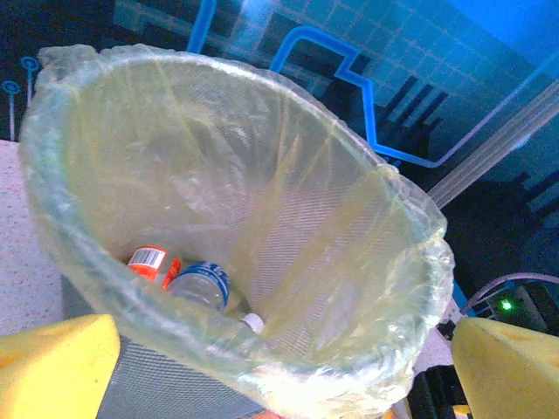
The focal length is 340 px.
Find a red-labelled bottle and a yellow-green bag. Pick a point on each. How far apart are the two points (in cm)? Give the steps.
Red-labelled bottle: at (150, 262), depth: about 38.5 cm
Yellow-green bag: at (262, 175), depth: about 37.4 cm
Gap across the image: about 16.1 cm
Depth gap = 38.5 - 37.4 = 1.1 cm
Total distance = sqrt(gap across the image^2 + depth gap^2) = sqrt(16.1^2 + 1.1^2) = 16.1 cm
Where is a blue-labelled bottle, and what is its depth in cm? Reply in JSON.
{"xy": [201, 284], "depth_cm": 37.4}
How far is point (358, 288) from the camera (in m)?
0.302
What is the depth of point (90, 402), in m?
0.083
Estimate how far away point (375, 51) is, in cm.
50.8
